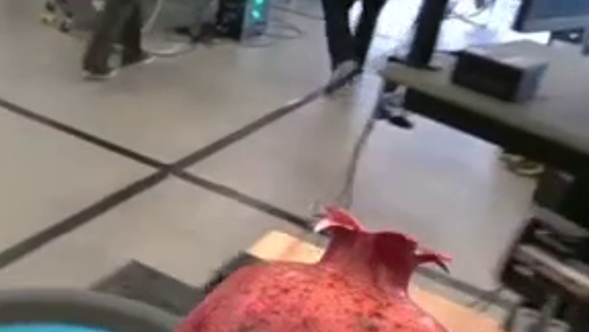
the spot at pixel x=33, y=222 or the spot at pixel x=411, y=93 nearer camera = The spot at pixel x=411, y=93
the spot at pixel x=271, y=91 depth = 4.11 metres
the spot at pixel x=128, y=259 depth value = 2.22 metres
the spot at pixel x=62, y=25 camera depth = 4.47 metres
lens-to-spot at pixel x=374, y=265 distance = 0.10 metres
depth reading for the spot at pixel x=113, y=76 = 3.83 metres
